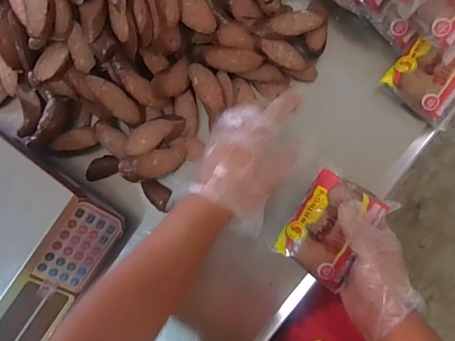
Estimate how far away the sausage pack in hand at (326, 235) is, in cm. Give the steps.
Opposite edges: (364, 188), (307, 272)
True size ≈ 13.3 cm
Apparent size = √((364 - 307)² + (272 - 188)²) = 102 px
Focal length ≈ 410 px
Depth = focal length · true size / apparent size = 410 · 13.3 / 102 = 53.5 cm
